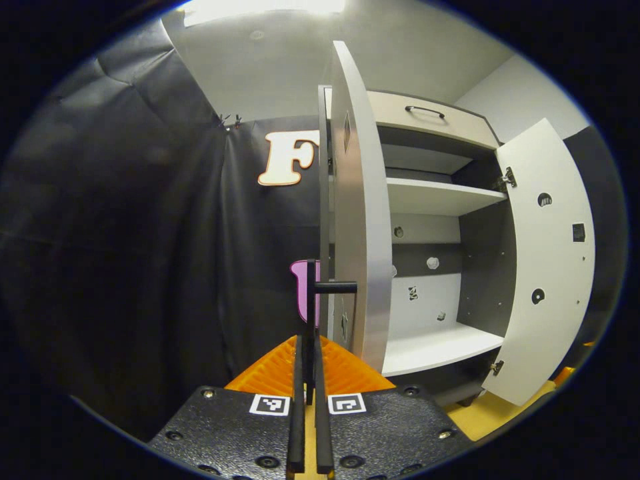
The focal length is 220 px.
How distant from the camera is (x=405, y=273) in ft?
2.27

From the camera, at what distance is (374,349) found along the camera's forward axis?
0.12m

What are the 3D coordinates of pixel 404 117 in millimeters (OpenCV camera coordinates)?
(201, -323, 390)

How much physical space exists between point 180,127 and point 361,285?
0.68m

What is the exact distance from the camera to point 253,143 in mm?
829

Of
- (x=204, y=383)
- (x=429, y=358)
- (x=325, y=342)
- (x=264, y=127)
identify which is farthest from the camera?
(x=264, y=127)

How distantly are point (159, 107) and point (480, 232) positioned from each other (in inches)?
40.61

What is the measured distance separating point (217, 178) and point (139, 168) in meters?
0.45

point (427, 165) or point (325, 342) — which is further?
point (427, 165)

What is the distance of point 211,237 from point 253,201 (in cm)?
22.8

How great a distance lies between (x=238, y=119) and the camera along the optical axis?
0.84 meters

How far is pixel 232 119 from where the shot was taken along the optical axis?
0.85 m

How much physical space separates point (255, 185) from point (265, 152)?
184mm

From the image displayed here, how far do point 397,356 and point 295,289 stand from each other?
0.47m

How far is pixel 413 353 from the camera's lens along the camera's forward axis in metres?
0.43

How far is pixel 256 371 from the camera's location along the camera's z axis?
0.09 m

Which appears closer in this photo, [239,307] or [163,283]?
[163,283]

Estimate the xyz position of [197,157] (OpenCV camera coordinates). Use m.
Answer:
(-0.412, -0.322, 0.588)

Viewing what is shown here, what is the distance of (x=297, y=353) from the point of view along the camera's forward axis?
0.11 metres

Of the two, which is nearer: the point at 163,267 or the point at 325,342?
the point at 325,342

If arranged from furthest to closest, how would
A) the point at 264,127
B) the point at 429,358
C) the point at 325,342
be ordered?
the point at 264,127 → the point at 429,358 → the point at 325,342

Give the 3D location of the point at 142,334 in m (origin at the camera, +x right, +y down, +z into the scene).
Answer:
(-0.414, 0.253, 0.322)

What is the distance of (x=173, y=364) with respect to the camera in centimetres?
40.0
